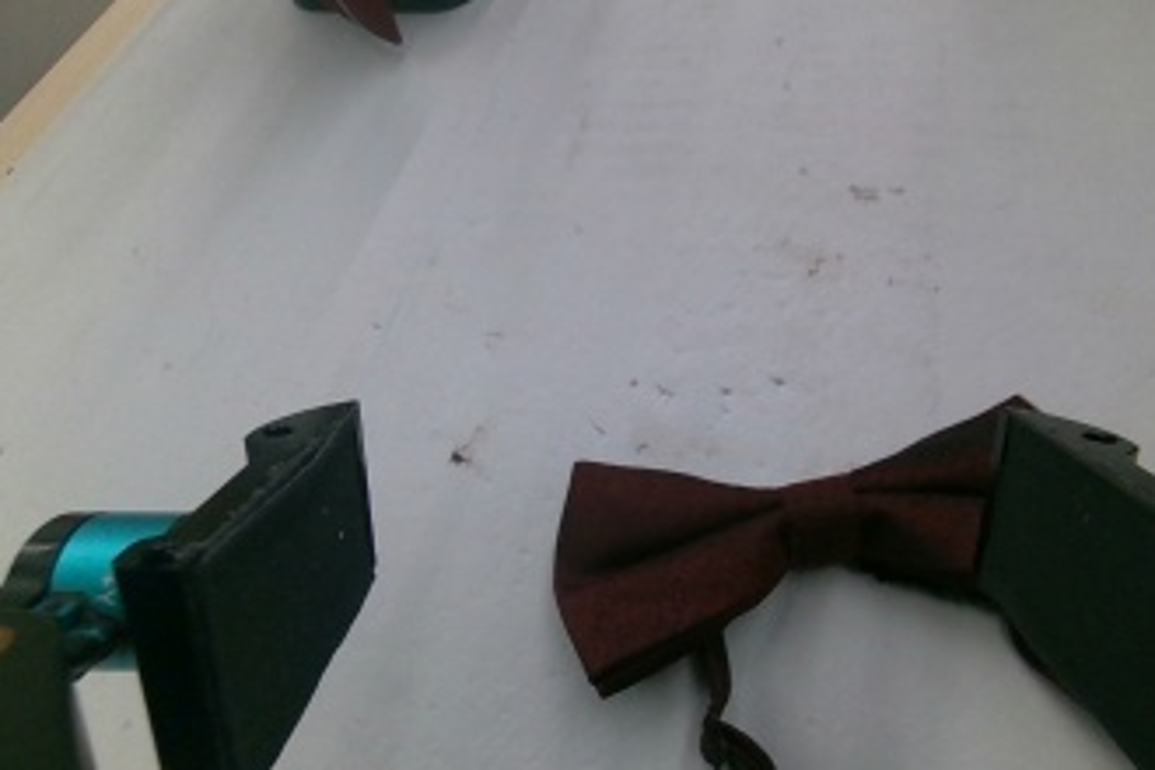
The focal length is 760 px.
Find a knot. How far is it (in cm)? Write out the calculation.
Pixel: (824, 509)
Opposite edges: (786, 528), (858, 516)
Apparent size = sqrt((858 - 786)**2 + (528 - 516)**2) = 73 px
Real size ~ 1.6 cm
Depth = focal length * real size / apparent size = 760 * 1.6 / 73 = 16.7 cm
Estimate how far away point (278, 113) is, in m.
0.31
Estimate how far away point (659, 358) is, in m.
0.21
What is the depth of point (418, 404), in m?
0.22
